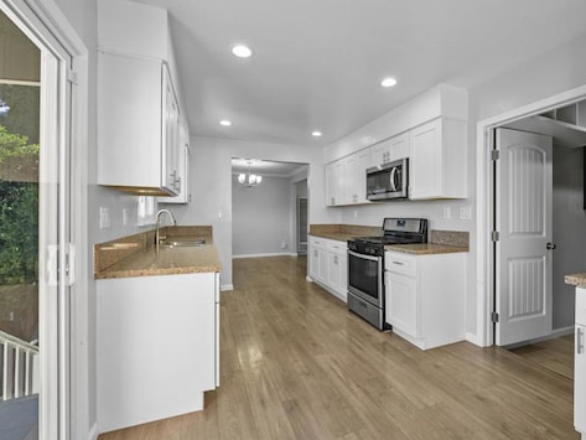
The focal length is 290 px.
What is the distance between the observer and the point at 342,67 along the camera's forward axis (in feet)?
8.11

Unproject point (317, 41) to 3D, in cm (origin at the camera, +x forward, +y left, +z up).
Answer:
(209, -20, 130)

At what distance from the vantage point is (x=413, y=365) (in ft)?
7.75

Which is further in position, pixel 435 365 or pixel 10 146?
pixel 435 365

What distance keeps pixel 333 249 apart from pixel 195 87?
2.79 meters

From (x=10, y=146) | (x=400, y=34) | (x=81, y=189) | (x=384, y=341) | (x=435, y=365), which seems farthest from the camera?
(x=384, y=341)

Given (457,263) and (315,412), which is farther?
(457,263)

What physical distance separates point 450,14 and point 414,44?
1.18 feet

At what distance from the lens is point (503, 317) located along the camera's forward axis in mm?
2581

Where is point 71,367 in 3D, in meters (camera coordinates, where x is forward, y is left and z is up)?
(1.60, 1.05, -0.71)

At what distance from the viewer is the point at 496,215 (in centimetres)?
254

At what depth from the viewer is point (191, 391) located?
6.32 feet

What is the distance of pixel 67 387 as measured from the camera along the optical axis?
156 centimetres

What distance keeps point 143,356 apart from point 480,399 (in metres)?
2.14

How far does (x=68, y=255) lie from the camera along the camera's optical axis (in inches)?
61.1

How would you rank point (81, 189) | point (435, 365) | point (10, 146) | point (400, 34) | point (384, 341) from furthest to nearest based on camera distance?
point (384, 341) → point (435, 365) → point (400, 34) → point (81, 189) → point (10, 146)

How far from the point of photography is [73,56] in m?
1.57

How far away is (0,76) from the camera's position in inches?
46.0

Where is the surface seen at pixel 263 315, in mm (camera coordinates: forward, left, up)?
(3750, 325, -1171)

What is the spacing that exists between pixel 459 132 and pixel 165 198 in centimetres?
322

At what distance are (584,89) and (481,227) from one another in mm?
1282

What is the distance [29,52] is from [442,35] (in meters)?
2.29
